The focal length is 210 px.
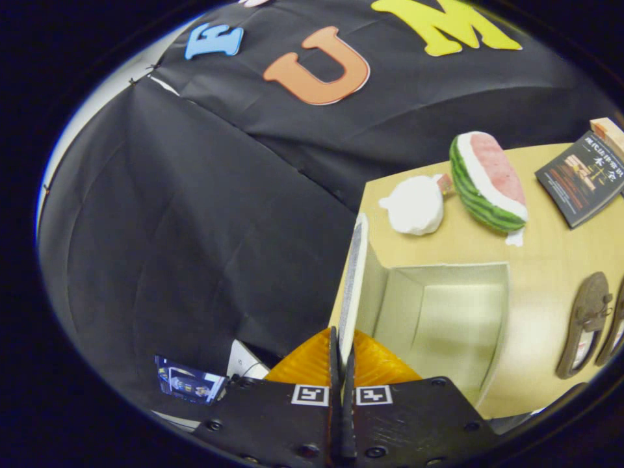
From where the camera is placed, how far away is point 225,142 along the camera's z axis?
761mm

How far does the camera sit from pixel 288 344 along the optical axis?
0.998 m

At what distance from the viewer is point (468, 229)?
1.302ft

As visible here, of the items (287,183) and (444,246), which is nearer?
(444,246)

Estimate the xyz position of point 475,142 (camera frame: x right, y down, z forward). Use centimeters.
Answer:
(36.6, -25.7, 33.0)

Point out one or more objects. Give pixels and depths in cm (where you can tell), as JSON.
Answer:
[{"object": "wooden table", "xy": [552, 247]}, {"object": "storage box", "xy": [499, 305], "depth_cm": 24.9}, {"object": "tan box", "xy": [623, 153]}, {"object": "dark book", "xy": [581, 177]}, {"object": "watermelon-slice toy", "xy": [488, 182], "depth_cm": 28.3}]

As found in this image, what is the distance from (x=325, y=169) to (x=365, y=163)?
0.646 feet

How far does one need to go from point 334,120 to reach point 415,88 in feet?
1.058

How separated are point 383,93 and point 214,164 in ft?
2.283

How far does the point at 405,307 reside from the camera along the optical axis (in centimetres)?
33.1

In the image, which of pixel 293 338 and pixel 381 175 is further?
pixel 293 338

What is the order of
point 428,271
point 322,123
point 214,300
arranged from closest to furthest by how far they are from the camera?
point 428,271, point 322,123, point 214,300

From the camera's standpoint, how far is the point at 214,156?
752mm

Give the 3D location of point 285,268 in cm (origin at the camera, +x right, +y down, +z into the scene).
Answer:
(-12.9, 18.0, 96.5)

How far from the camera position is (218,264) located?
2.684 ft

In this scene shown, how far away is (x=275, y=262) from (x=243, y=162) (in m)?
0.523

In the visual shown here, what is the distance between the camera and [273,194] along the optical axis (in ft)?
2.975

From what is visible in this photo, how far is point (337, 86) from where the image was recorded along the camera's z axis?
1.678ft
